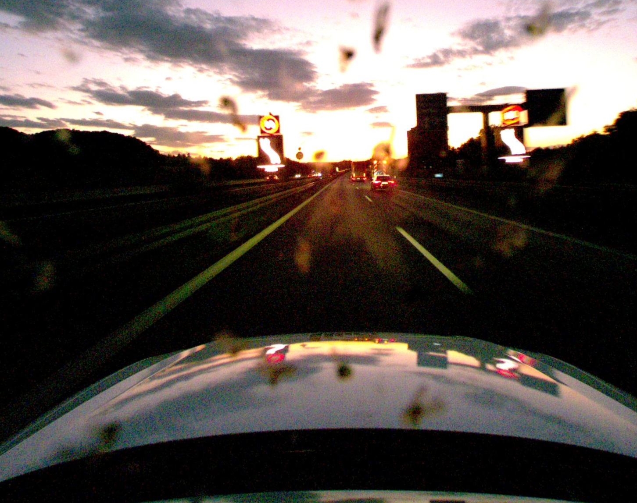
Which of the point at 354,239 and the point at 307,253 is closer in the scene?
the point at 307,253

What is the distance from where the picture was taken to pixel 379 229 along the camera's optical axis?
11.9 m

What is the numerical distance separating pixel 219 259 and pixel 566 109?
1556 inches

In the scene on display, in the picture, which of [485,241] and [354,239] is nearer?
[485,241]

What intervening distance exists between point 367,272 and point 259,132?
22.6m

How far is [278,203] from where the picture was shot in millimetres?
19865

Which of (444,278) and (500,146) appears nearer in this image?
(444,278)

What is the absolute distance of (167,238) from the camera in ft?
24.1

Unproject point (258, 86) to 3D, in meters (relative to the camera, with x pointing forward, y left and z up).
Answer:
(26.30, 3.97, 10.43)

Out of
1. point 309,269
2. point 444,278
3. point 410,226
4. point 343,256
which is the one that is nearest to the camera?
point 444,278

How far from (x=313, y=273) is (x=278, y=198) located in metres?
12.8

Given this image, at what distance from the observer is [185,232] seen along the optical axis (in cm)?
819

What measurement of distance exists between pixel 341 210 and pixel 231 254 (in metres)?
10.2

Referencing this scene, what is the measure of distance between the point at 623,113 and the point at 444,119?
49.3 meters

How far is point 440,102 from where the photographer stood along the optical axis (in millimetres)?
37056

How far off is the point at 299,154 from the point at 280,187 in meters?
16.8

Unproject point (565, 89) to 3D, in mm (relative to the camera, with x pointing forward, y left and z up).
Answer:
(36057, -22583, 14419)

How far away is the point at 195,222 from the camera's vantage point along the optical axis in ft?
29.0

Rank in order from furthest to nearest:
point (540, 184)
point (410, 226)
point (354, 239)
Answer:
1. point (540, 184)
2. point (410, 226)
3. point (354, 239)

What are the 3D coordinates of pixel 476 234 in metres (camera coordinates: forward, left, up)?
(10.38, -3.88, 0.40)

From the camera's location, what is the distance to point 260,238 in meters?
10.6

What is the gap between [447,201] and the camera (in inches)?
877

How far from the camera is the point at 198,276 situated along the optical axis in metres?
6.80
